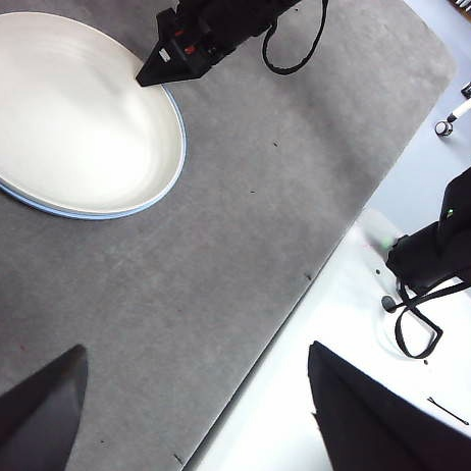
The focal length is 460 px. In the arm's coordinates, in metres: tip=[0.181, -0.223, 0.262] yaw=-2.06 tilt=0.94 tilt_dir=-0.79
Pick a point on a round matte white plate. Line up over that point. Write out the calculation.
Round matte white plate: at (50, 111)
Going straight down, the gripper lands at: (69, 454)
Error right in the picture: about -0.056 m
Error up in the picture: about 0.278 m
Picture right, in the arm's axes = (cos(yaw), sin(yaw)) = (cos(-2.06), sin(-2.06)) = (-0.470, -0.883)
Picture up, in the arm's axes = (-sin(yaw), cos(yaw)) = (0.883, -0.470)
Move = error right * picture right + error up * picture up = -0.056 * (-0.470, -0.883) + 0.278 * (0.883, -0.470) = (0.272, -0.081) m
Goal = tip + move = (0.181, -0.223) + (0.272, -0.081) = (0.453, -0.304) m
Distance to move = sqrt(0.272^2 + (-0.081)^2) = 0.284 m
Lined up before the move (within 0.02 m)? 0.284 >= 0.02, so no
